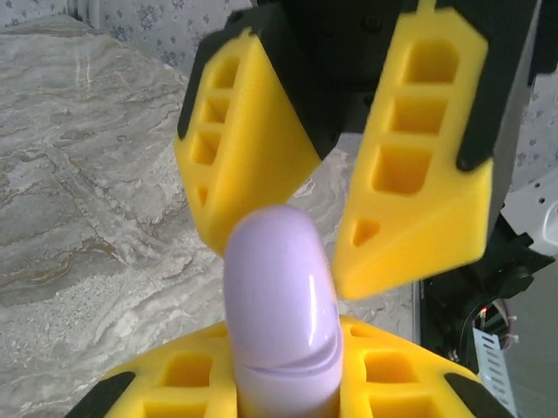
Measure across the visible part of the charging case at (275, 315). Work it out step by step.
True size ≈ 2.0 cm
Edges: (226, 323), (337, 306)
Apparent size = sqrt((337 - 226)^2 + (323 - 306)^2) = 112 px
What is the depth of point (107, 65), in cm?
55.7
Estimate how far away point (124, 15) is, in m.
0.675
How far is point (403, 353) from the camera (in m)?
0.068
